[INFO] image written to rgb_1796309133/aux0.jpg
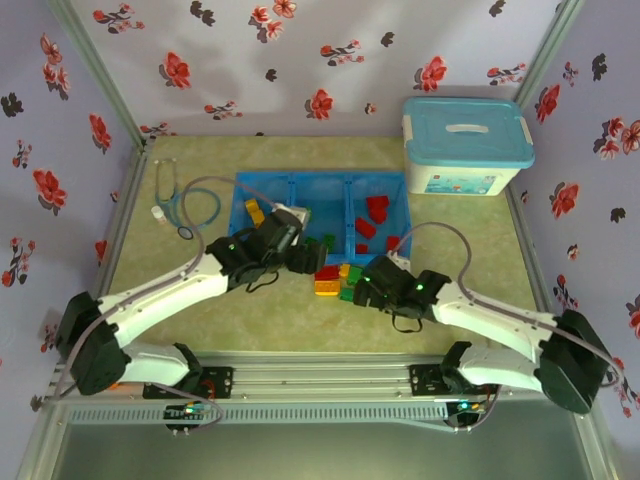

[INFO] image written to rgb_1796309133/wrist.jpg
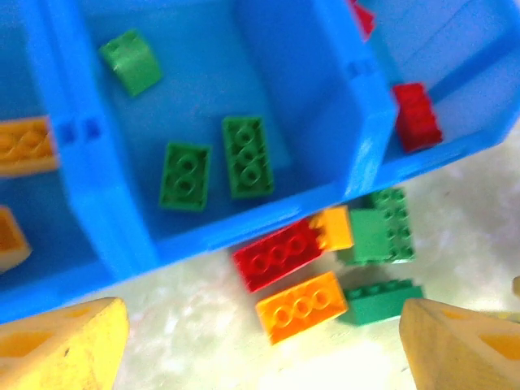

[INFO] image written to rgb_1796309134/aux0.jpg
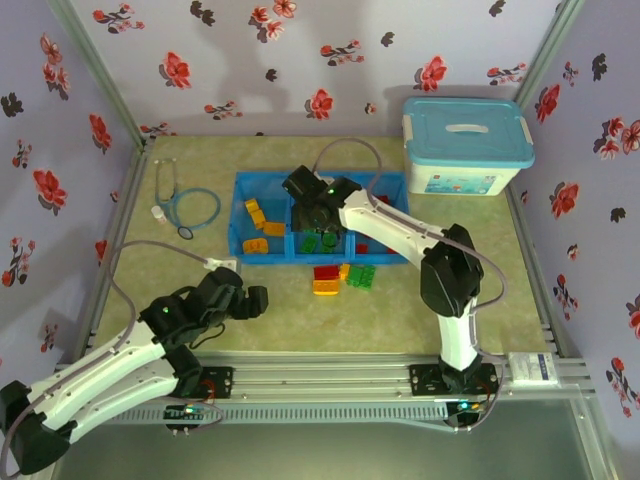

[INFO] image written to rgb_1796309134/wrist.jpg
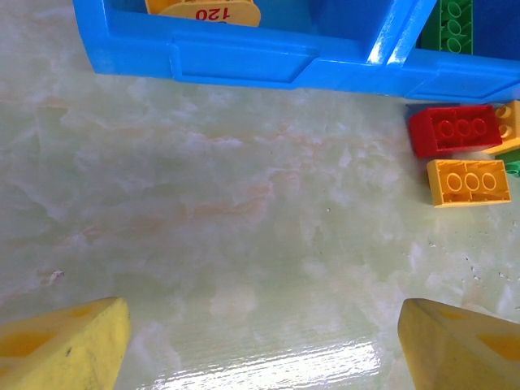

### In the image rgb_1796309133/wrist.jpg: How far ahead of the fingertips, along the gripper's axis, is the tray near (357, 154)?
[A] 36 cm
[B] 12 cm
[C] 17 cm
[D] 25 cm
[B]

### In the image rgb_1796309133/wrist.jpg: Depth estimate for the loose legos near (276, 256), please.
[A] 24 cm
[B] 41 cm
[A]

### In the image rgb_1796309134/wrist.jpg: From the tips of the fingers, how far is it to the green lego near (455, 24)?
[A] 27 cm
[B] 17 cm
[A]

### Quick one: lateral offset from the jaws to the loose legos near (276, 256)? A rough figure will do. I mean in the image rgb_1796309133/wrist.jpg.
Right by 1 cm.

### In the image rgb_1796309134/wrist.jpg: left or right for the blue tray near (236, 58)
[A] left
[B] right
[A]

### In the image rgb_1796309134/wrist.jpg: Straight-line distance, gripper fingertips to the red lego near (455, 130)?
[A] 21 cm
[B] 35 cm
[A]

